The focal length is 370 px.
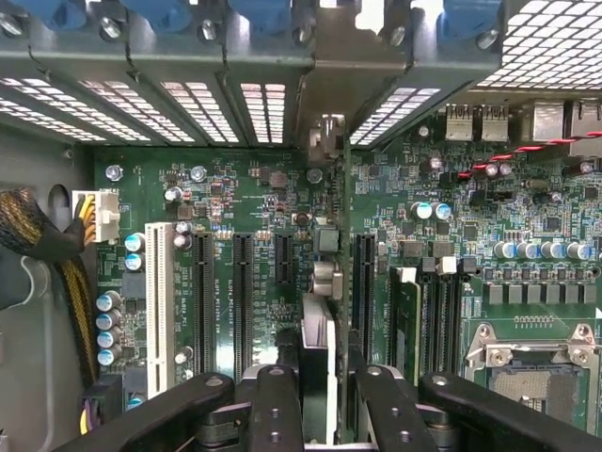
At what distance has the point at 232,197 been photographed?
0.614ft

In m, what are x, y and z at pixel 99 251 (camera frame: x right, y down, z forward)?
(-0.101, 0.011, 0.184)

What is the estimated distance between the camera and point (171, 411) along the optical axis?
0.284ft

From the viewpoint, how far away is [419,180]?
191 mm

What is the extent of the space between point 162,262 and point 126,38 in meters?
0.116

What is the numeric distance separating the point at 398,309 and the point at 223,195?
0.343 feet

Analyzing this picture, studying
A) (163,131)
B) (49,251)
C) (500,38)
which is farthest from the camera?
(163,131)

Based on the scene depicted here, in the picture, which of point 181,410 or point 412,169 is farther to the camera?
point 412,169

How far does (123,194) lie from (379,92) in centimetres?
13.9

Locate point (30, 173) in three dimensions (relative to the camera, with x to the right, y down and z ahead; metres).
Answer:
(-0.107, -0.023, 0.146)

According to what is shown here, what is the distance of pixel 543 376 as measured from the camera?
19.8 cm

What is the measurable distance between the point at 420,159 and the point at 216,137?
0.103m

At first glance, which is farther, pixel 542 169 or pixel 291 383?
pixel 542 169

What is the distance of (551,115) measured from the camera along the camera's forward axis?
0.541ft

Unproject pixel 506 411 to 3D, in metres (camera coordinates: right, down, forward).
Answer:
(0.049, 0.043, 0.087)

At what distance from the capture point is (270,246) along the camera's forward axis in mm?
189

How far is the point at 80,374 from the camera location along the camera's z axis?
7.19 inches

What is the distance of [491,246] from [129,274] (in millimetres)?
187

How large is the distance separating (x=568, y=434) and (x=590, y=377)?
163 millimetres

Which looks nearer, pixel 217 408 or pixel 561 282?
pixel 217 408

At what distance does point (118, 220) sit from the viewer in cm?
18.2

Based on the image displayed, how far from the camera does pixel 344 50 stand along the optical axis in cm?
8.2

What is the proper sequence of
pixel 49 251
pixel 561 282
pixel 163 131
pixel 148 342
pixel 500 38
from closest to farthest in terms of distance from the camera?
pixel 500 38 → pixel 49 251 → pixel 163 131 → pixel 148 342 → pixel 561 282
